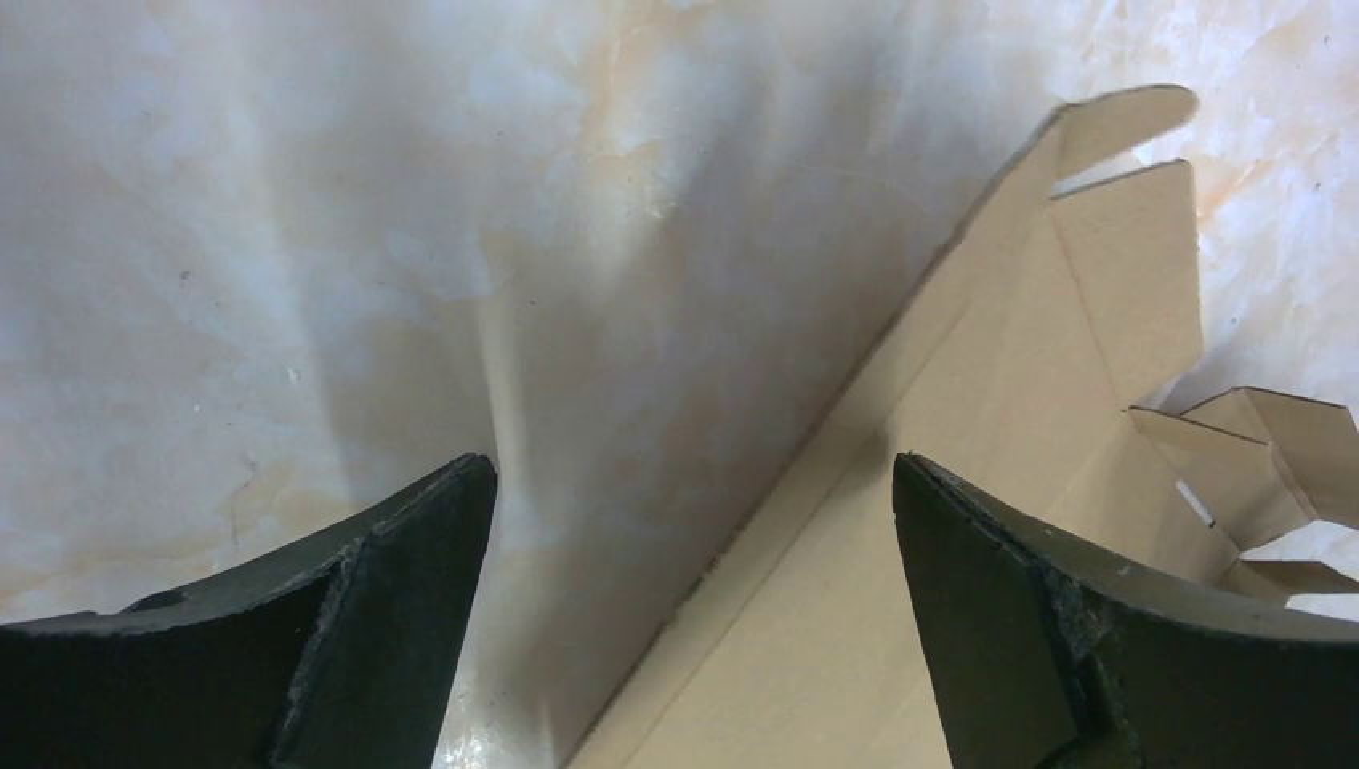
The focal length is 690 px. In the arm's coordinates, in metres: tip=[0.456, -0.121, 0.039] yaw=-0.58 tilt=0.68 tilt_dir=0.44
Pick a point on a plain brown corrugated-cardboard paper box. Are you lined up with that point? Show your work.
Plain brown corrugated-cardboard paper box: at (1045, 329)
Going straight down, the gripper lands at: (654, 437)
Error right in the picture ≈ 0.124 m
Error up in the picture ≈ 0.017 m
Picture right, in the arm's axes = (cos(yaw), sin(yaw)) = (cos(-0.58), sin(-0.58)) = (0.836, -0.548)
Picture up, in the arm's axes = (-sin(yaw), cos(yaw)) = (0.548, 0.836)
Move = error right · picture right + error up · picture up = 0.124 · (0.836, -0.548) + 0.017 · (0.548, 0.836) = (0.113, -0.054) m
Goal = tip + move = (0.456, -0.121) + (0.113, -0.054) = (0.569, -0.175) m
Distance to move = √(0.113² + (-0.054)²) = 0.125 m
Lined up (within 0.02 m)? 0.125 ≥ 0.02, so no
